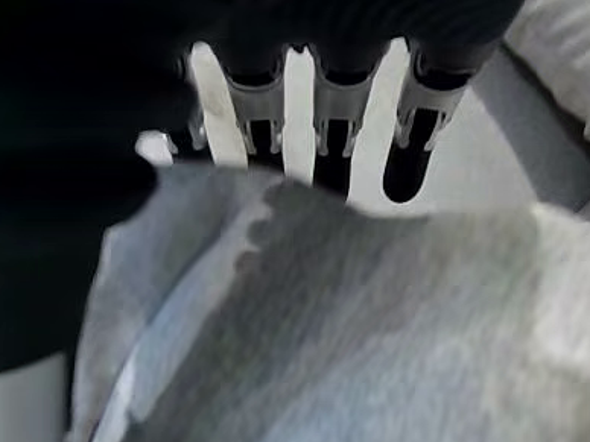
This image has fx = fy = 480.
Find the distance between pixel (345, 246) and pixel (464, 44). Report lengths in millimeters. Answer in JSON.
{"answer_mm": 50}

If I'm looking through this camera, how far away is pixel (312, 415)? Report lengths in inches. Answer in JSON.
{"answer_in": 3.7}

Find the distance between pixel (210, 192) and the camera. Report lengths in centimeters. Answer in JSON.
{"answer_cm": 12.7}

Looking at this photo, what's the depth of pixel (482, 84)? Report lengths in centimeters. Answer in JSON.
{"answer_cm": 41.4}

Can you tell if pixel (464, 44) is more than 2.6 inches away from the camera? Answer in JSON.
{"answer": true}

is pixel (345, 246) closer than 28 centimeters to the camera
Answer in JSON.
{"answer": true}

